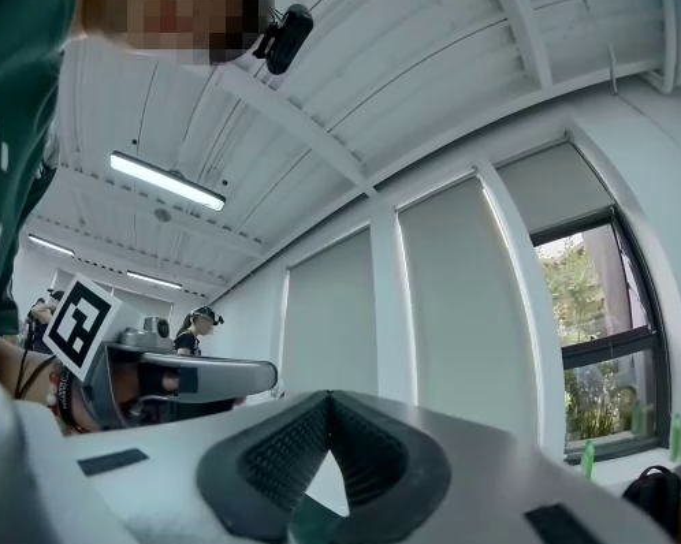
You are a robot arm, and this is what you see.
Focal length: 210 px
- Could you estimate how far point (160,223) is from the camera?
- 7.0 ft
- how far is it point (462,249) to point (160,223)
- 10.8 ft
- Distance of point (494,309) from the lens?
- 3.4 ft
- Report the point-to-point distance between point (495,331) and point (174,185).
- 8.2 ft
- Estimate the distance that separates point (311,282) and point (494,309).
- 5.8 ft
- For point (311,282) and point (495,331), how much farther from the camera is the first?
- 4.2 ft
